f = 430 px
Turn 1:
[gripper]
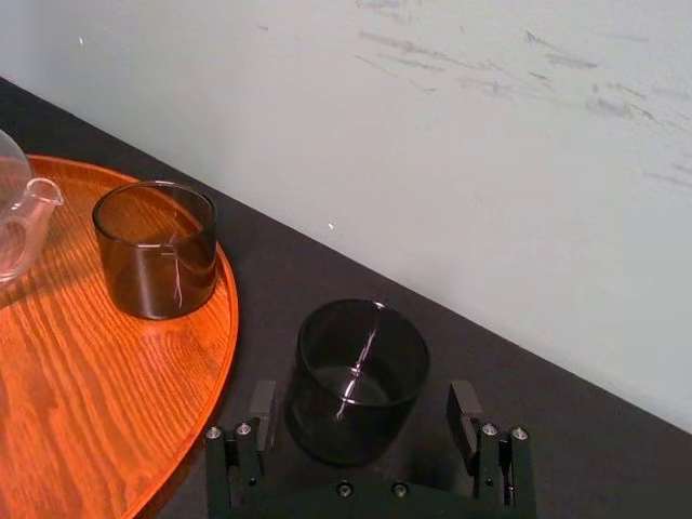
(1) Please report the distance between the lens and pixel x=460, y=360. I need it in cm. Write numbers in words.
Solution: Thirty centimetres
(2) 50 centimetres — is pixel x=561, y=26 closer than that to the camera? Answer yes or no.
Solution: Yes
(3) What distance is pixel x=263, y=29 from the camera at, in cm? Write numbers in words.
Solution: Thirty-one centimetres
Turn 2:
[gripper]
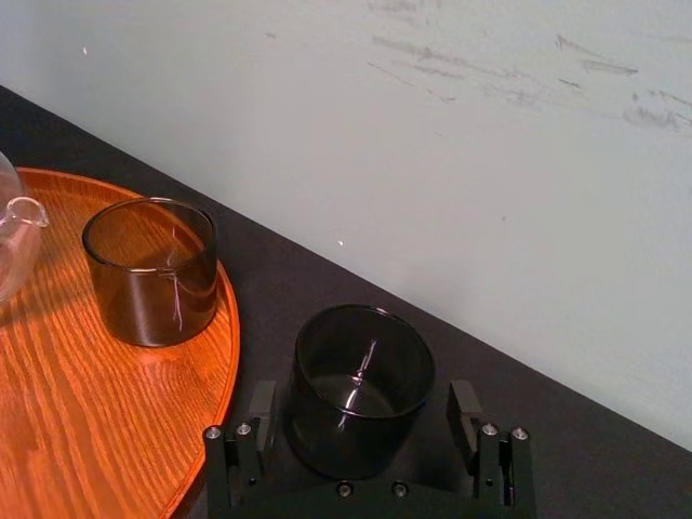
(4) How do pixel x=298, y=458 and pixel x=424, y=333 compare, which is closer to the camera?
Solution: Pixel x=298, y=458
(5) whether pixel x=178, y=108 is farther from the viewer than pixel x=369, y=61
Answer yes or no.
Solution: Yes
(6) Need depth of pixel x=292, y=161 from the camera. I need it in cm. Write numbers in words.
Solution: Thirty-three centimetres
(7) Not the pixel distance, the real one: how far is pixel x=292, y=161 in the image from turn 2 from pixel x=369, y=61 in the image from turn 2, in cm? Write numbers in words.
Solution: Ten centimetres
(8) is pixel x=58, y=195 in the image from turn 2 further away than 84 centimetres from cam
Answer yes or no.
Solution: No
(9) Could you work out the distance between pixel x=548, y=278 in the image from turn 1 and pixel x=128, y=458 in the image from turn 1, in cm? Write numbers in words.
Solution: Twenty-seven centimetres
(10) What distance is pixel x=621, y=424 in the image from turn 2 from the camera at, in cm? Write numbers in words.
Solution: Twenty-eight centimetres
